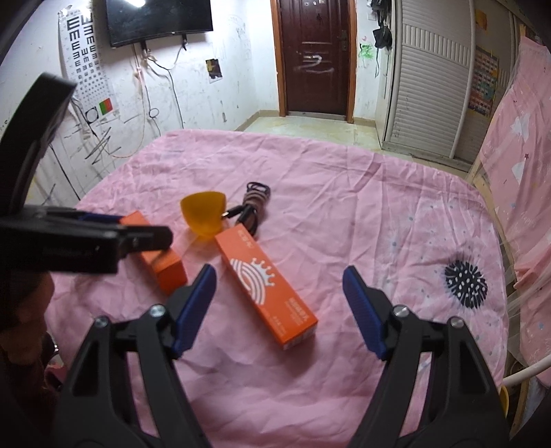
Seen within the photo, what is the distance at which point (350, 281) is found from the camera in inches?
4.00

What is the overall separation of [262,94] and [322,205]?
262.1 centimetres

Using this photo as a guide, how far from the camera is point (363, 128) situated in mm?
2112

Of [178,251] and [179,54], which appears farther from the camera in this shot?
[179,54]

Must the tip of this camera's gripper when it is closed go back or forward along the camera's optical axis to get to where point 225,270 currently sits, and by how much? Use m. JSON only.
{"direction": "forward", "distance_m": 0.026}

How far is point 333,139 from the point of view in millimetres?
1932

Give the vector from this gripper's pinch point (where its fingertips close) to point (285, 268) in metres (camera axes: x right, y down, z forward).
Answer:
(0.004, 0.001, 0.025)

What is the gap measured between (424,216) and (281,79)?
251.8 centimetres

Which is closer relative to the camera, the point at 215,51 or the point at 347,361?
the point at 347,361

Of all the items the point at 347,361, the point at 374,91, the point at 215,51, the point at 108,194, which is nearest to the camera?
the point at 347,361

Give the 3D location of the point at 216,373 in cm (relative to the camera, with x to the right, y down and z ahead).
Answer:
(-3.9, 9.6, 10.0)

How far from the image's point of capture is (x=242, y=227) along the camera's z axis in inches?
6.10

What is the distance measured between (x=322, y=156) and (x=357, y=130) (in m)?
2.20

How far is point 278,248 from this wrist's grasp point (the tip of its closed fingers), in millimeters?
40

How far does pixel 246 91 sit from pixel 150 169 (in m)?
2.27

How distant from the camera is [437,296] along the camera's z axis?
0.12 metres

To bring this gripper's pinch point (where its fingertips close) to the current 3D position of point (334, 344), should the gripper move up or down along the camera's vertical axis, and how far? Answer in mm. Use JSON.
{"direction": "down", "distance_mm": 42}

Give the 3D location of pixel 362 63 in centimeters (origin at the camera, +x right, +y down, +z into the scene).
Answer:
(88.6, -164.6, 169.7)

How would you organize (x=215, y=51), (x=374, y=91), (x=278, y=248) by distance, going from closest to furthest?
(x=278, y=248) → (x=215, y=51) → (x=374, y=91)

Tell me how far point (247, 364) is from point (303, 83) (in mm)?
2645

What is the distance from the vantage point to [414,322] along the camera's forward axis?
6.3 centimetres

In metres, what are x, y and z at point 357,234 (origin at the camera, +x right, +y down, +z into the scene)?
(0.066, 0.015, 0.170)

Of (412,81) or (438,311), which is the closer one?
(438,311)

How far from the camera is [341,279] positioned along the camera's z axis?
14.4 cm

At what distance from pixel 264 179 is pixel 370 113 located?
245.6 centimetres

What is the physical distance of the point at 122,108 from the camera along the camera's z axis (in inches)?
31.46

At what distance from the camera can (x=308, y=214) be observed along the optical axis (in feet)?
0.63
